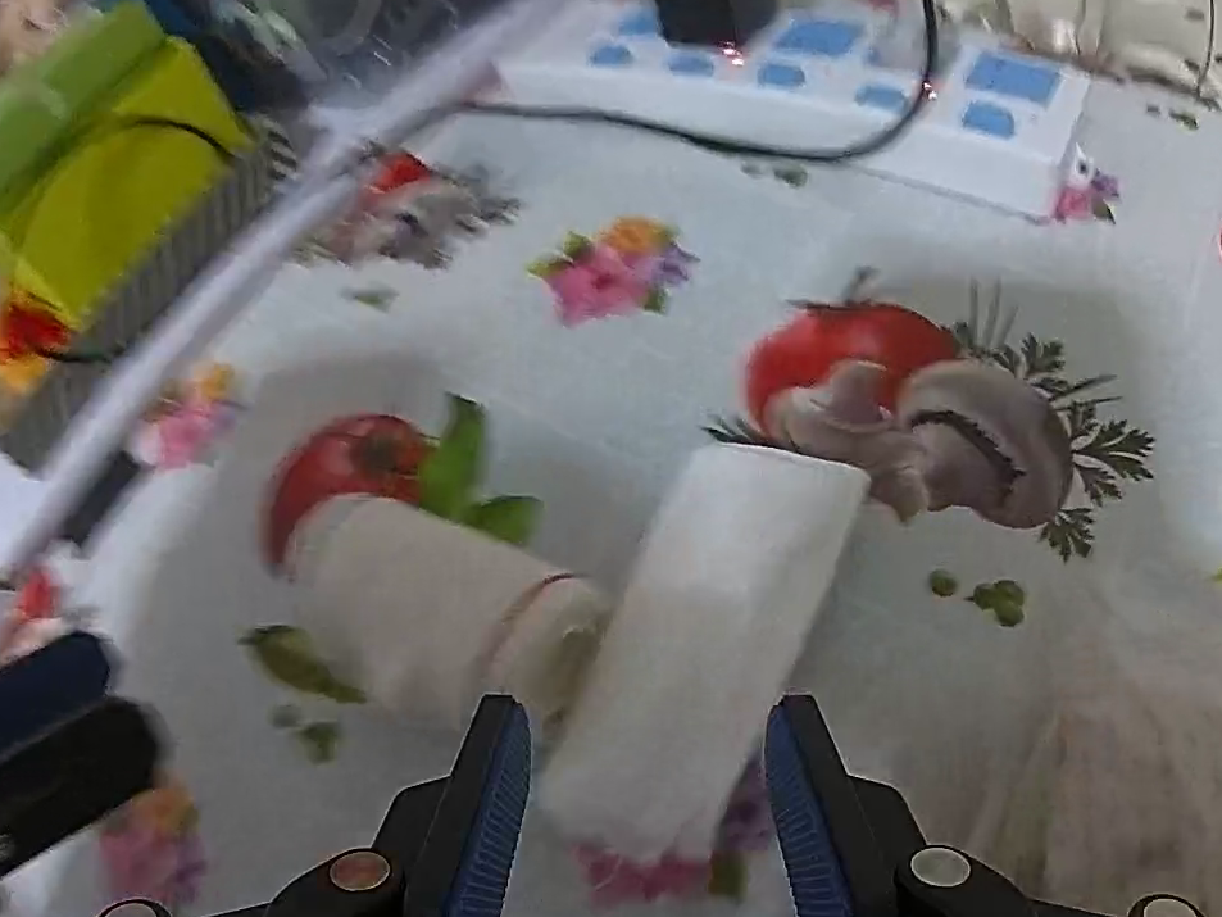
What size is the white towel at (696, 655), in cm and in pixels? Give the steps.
True size ~ 10.1 cm
Endpoints: (612, 849), (785, 453)
Size in the image = sqrt((785 - 612)**2 + (849 - 453)**2) = 432 px
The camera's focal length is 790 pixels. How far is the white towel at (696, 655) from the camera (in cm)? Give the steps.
Distance from the camera = focal length * true size / size in the image = 790 * 10.1 / 432 = 18.5 cm
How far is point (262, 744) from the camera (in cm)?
21.0
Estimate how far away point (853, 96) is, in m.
0.254
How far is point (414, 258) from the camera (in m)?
0.300
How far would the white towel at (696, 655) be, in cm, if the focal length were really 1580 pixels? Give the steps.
Distance from the camera = focal length * true size / size in the image = 1580 * 10.1 / 432 = 36.9 cm
